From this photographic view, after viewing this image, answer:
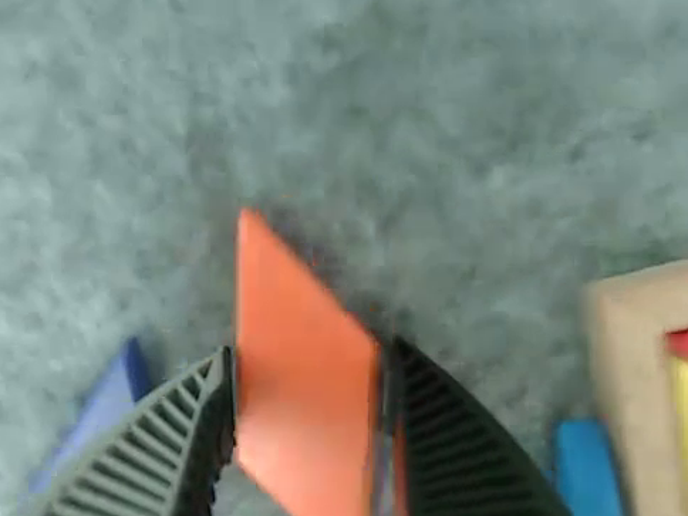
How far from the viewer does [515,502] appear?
0.085 m

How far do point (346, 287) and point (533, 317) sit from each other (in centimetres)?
3.3

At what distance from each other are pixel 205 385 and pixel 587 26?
0.083 m

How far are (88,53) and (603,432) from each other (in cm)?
10.9

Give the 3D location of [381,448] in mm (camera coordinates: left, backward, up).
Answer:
(-7, -117, -35)

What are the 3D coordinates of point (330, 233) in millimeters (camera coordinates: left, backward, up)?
(2, -110, 4)

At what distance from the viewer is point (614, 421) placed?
0.115 m

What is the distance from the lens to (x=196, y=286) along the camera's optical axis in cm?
11.0

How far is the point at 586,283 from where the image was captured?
11.7cm

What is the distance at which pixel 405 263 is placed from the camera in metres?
0.113

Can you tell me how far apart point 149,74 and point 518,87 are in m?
0.059

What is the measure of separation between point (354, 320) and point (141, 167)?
44 mm

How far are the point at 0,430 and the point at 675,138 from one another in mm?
127

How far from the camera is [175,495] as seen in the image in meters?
0.082

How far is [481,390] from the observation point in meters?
0.119

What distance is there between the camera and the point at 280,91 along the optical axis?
0.344ft

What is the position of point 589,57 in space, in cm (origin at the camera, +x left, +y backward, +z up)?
(-3.9, -10.9, 3.2)

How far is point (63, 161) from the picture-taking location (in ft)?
0.340
